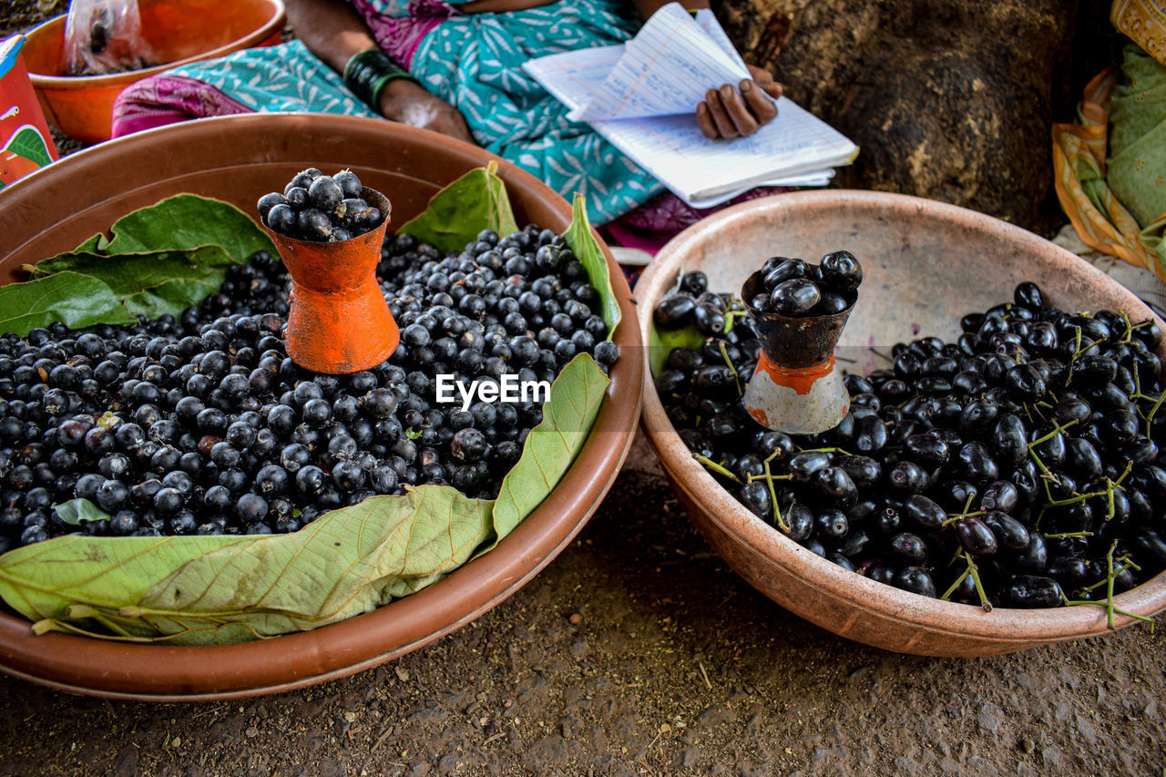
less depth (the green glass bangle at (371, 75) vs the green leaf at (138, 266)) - The green leaf.
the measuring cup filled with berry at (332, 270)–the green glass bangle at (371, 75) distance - 44.1 cm.
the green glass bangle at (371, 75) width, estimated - 6.0 cm.
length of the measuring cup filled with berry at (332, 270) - 11.3 cm.
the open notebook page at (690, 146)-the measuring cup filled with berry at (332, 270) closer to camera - The measuring cup filled with berry.
